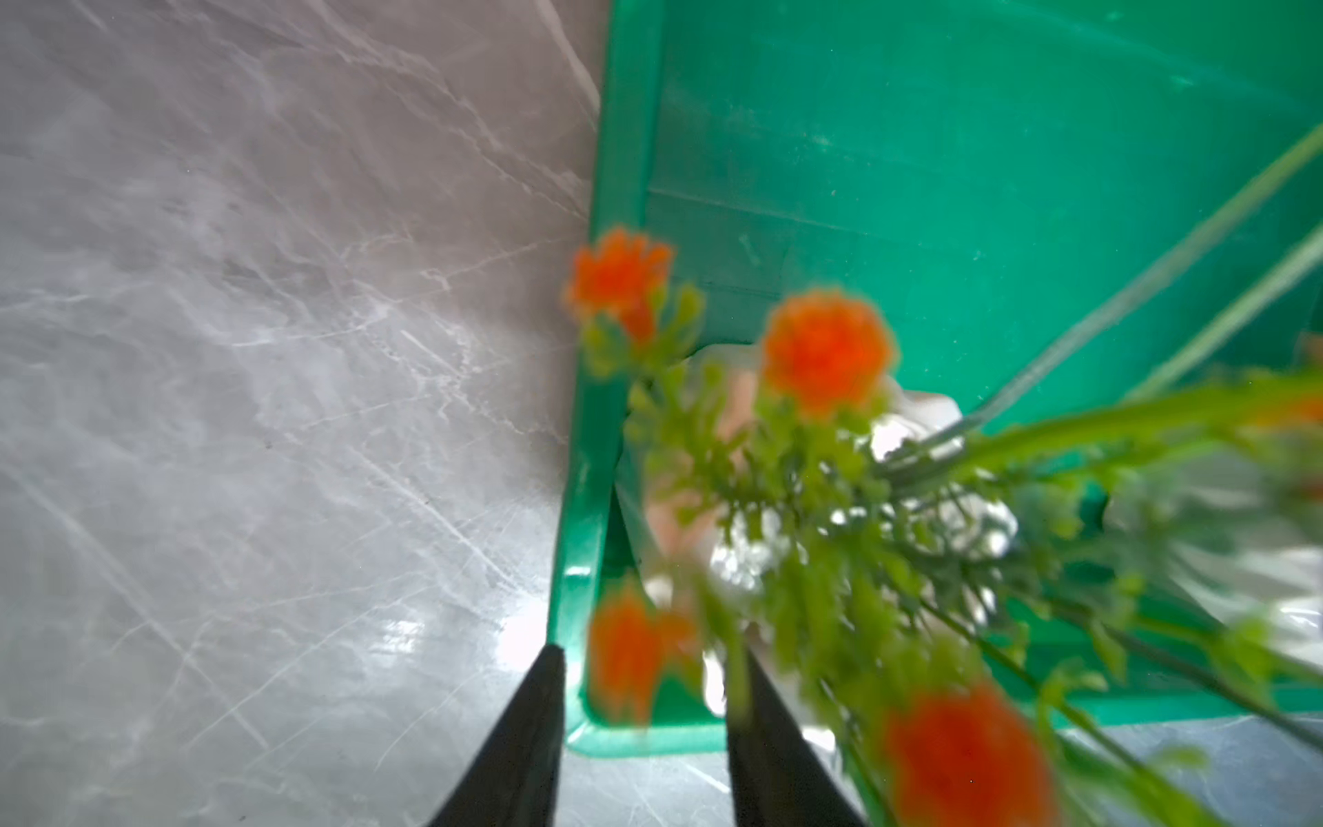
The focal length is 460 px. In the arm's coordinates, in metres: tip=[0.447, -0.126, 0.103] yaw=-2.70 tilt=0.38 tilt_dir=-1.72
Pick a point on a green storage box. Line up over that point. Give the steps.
Green storage box: at (962, 159)
Spot straight below the gripper: (601, 513)
Gap right in the picture ≈ 0.140 m
Gap up in the picture ≈ 0.123 m
Picture right, in the arm's axes = (cos(yaw), sin(yaw)) = (cos(-2.70), sin(-2.70)) = (-0.904, -0.427)
Picture up, in the arm's axes = (-sin(yaw), cos(yaw)) = (0.427, -0.904)
Move = gap right · picture right + gap up · picture up = 0.140 · (-0.904, -0.427) + 0.123 · (0.427, -0.904) = (-0.074, -0.171) m
Goal = tip + move = (0.447, -0.126) + (-0.074, -0.171) = (0.373, -0.297) m
Length of the move = √((-0.074)² + (-0.171)²) = 0.186 m
Lined up before moving (within 0.02 m)? 0.186 ≥ 0.02, so no
